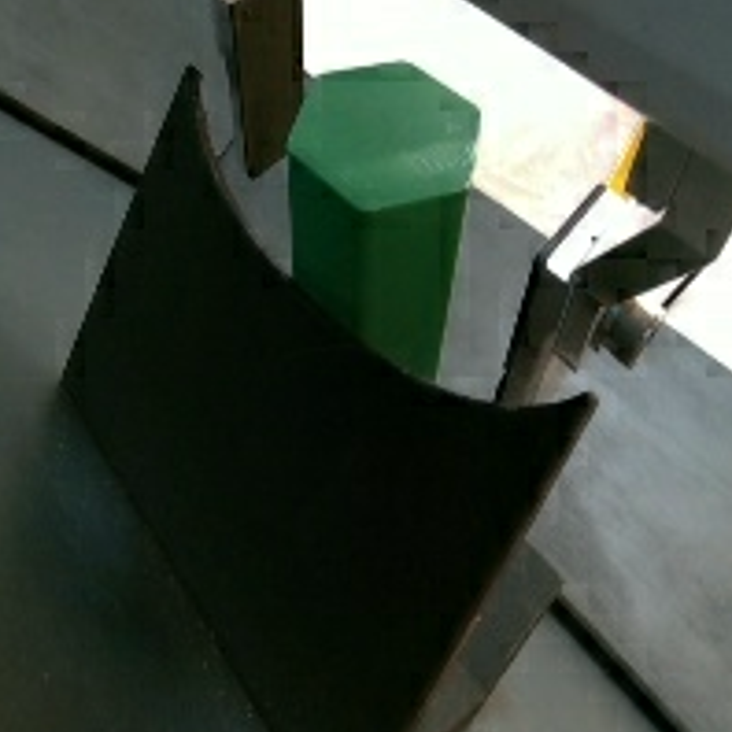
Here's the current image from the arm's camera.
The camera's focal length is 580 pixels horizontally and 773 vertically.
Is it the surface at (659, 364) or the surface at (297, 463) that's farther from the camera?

The surface at (659, 364).

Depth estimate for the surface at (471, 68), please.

62.8 cm.

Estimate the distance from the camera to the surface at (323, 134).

11.5 cm.

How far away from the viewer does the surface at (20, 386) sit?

14.3 cm.

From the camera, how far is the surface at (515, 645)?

17.6 cm.

